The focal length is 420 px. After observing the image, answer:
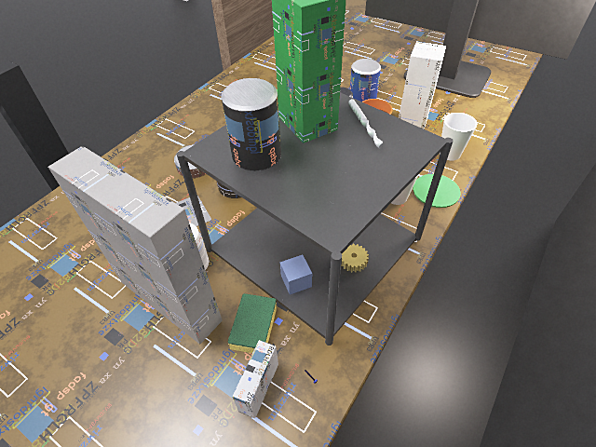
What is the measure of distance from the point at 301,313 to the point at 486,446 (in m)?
0.82

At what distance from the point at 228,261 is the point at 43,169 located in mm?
1334

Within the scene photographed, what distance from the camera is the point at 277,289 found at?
75.2 centimetres

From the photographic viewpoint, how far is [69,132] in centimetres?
225.9

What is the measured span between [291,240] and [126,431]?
419 millimetres

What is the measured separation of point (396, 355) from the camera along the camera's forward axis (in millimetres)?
1421

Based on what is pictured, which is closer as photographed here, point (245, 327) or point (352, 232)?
point (352, 232)

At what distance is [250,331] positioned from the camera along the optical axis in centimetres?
67.9

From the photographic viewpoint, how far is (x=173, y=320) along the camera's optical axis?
0.70 metres

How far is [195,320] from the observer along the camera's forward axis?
0.65m

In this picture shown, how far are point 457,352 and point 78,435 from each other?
1.20 m

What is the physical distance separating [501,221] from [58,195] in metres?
1.66

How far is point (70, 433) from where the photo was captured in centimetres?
61.1

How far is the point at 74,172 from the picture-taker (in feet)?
1.80

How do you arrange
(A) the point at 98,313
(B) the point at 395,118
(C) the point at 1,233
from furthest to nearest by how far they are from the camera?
(C) the point at 1,233, (A) the point at 98,313, (B) the point at 395,118

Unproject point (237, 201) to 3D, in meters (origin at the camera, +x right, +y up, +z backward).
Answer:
(-0.133, 0.048, -0.907)

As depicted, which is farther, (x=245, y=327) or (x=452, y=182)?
(x=452, y=182)

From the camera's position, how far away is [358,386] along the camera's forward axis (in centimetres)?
64.6

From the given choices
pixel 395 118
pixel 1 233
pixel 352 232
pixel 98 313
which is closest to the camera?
pixel 352 232

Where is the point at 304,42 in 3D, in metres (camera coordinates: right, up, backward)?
(0.008, 0.228, -0.525)

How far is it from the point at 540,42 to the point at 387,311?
2.671ft

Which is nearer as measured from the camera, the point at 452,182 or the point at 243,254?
the point at 243,254

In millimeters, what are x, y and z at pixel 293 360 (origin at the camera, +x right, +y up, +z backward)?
(-7, -223, -675)
